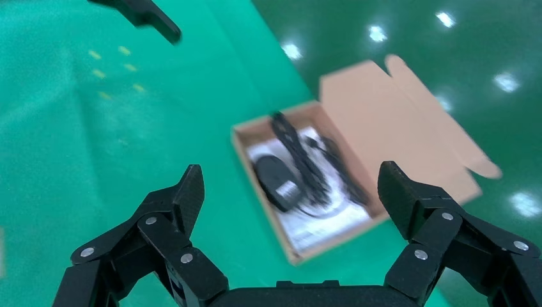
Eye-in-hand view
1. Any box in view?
yes
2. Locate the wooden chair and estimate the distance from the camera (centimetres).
not in view
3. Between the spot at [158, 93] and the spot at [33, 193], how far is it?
about 26 cm
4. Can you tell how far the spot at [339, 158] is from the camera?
about 52 cm
